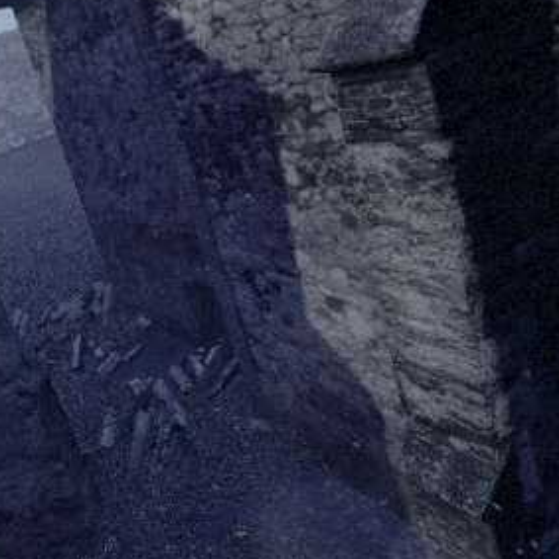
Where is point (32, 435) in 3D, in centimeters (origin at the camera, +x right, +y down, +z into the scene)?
(-264, 164, 663)

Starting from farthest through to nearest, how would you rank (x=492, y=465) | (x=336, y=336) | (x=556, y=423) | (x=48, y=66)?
(x=48, y=66), (x=336, y=336), (x=556, y=423), (x=492, y=465)

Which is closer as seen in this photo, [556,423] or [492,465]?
[492,465]

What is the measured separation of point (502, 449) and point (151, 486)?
4.88 m

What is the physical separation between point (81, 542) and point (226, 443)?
2.09m

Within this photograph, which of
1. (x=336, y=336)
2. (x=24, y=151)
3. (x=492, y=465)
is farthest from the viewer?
(x=24, y=151)

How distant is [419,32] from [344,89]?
24.5 inches

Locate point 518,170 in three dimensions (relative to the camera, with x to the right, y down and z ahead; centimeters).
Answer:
(123, -60, 358)

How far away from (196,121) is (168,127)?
674mm

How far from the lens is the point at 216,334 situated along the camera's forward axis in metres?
11.4

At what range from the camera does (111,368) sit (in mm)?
11377

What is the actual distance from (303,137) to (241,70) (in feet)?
2.95

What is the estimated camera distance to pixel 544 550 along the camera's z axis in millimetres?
4259

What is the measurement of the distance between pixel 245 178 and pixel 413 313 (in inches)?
121

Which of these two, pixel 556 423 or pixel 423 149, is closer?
pixel 423 149

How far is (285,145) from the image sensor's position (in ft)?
18.7

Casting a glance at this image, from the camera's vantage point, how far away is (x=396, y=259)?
12.3 feet

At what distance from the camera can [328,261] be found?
6012 millimetres

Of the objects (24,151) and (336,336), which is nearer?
(336,336)

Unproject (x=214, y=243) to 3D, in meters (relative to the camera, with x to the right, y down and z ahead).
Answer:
(-0.82, -0.46, 7.62)

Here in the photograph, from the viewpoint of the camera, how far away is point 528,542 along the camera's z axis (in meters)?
4.15

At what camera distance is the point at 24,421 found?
6.55 m

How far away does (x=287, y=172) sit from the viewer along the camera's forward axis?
5.86 m
